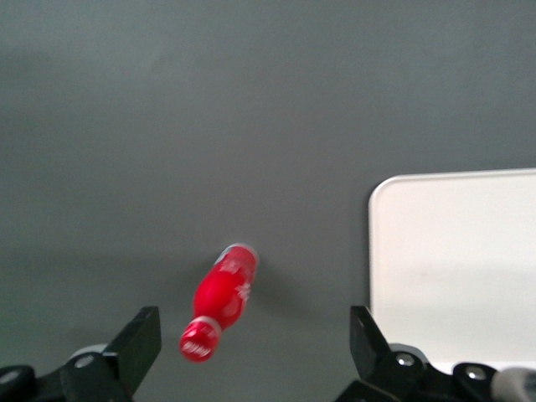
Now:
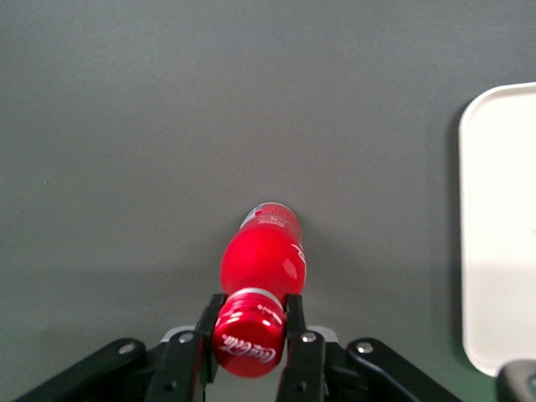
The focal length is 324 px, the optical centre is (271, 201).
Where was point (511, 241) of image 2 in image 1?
[405, 281]
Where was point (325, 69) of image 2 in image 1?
[278, 158]
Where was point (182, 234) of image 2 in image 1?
[175, 265]
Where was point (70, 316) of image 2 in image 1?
[93, 317]
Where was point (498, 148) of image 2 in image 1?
[397, 217]
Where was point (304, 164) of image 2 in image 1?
[261, 221]
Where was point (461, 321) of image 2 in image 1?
hidden
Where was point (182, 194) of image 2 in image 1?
[176, 237]
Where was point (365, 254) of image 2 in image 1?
[303, 285]
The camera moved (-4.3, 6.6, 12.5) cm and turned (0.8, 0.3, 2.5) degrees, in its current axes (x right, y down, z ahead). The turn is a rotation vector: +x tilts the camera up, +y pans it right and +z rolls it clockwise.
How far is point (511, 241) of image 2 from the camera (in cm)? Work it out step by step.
Match in image 1: (405, 281)
Lens distortion: small
Corrected for the turn = (405, 281) rotated by (-0.8, -0.3, -2.5) degrees = (407, 280)
Disparity in x = 407 - 511 = -104 px
Pixels from centre = 407 - 271 = 136 px
Depth = (focal length * move right - pixels from centre * move ahead) / disparity = (324 * (-4.3) - 136 * 12.5) / (-104) = (-1393.2 - 1700) / (-104) = -3093.2 / (-104) = 29.7 cm
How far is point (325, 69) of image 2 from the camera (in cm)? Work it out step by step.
Match in image 1: (278, 158)
Lens distortion: small
Corrected for the turn = (278, 158) rotated by (-0.8, -0.3, -2.5) degrees = (275, 162)
Disparity in y = 162 - 69 = 93 px
Pixels from centre = 162 - 201 = -39 px
Depth = (focal length * move down - pixels from centre * move ahead) / disparity = (324 * 6.6 - (-39) * 12.5) / 93 = (2138.4 - (-487.5)) / 93 = 2625.9 / 93 = 28.2 cm
